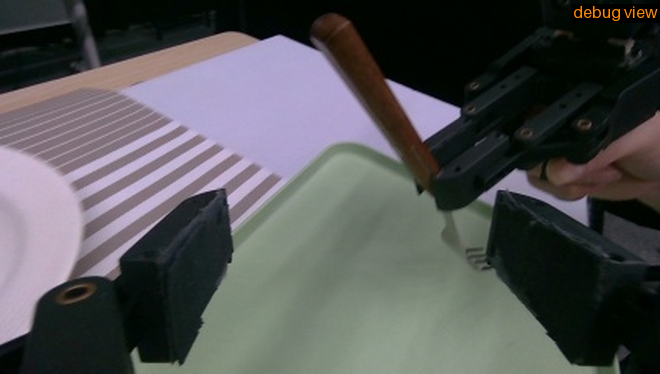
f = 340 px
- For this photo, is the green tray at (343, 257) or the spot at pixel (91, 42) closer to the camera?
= green tray at (343, 257)
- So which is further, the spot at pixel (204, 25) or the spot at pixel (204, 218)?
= spot at pixel (204, 25)
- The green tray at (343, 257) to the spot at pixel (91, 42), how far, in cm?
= 179.1
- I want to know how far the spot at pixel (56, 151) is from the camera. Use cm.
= 28.9
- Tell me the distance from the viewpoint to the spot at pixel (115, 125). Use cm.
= 32.8
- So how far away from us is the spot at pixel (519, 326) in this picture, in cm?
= 24.4
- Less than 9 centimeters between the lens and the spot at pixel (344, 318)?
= no
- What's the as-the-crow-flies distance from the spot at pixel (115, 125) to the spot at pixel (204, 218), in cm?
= 31.2
